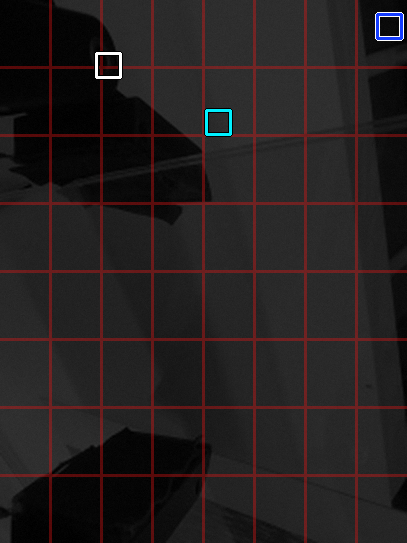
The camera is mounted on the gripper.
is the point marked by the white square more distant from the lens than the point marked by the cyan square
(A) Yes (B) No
(B)
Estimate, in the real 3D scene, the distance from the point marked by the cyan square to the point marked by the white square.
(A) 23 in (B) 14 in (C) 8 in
(C)
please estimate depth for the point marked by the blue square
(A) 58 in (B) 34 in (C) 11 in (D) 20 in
(A)
